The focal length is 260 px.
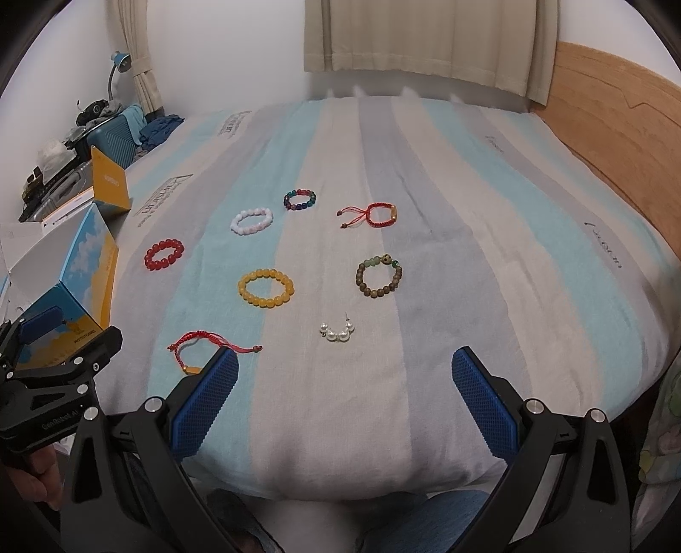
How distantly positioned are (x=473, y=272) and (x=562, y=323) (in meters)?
0.148

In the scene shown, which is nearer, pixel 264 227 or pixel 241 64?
pixel 264 227

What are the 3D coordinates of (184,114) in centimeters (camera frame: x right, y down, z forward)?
(-87.4, -87.3, 99.9)

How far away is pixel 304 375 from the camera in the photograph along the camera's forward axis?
0.237m

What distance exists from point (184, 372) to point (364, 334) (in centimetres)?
20.3

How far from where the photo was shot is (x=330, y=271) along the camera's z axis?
1.064ft

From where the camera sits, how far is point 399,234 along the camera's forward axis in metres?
0.370

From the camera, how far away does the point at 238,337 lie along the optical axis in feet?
0.865

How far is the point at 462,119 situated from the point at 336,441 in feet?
3.772

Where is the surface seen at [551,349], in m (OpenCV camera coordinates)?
(0.243, 0.087, 0.235)

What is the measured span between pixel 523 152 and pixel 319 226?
2.671ft

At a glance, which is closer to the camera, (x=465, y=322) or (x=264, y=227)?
(x=465, y=322)

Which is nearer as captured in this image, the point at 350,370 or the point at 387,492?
the point at 387,492

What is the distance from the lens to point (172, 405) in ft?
0.200

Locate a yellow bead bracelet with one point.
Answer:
(265,288)

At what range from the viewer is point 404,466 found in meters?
0.177

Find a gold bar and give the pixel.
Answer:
[192,370]

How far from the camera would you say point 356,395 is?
0.223 meters

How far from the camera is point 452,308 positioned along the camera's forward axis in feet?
0.931

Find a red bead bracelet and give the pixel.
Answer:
[164, 254]
